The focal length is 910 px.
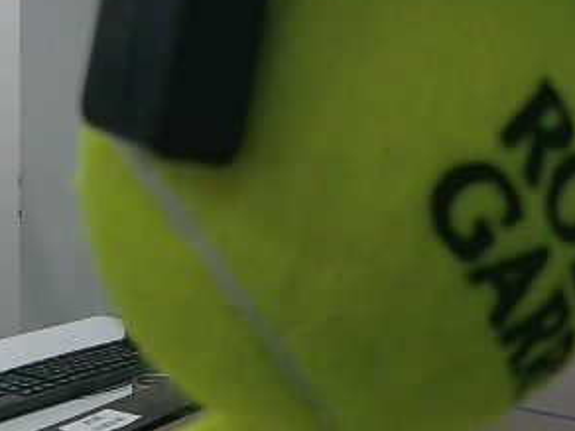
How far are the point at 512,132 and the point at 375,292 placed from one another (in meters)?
0.022

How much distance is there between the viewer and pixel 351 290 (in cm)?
9.7

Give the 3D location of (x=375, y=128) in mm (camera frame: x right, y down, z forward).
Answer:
(9, -9, 93)

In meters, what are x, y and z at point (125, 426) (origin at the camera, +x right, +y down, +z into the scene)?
(-0.169, 0.219, 0.949)

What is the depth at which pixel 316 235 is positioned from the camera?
0.096 meters

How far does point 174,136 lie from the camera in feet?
0.298

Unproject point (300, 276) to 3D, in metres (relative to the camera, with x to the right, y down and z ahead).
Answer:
(0.001, 0.006, 0.097)

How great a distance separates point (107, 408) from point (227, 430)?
0.924m

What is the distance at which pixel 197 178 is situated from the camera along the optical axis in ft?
0.321

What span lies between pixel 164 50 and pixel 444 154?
3.0cm

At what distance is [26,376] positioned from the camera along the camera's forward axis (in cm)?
127.6

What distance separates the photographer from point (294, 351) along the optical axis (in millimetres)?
101

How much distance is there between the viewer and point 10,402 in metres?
1.167

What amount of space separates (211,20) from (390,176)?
2.4 cm

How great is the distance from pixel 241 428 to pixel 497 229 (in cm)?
4.0

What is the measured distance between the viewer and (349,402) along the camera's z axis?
0.104 metres

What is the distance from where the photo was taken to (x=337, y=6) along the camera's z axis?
0.094m
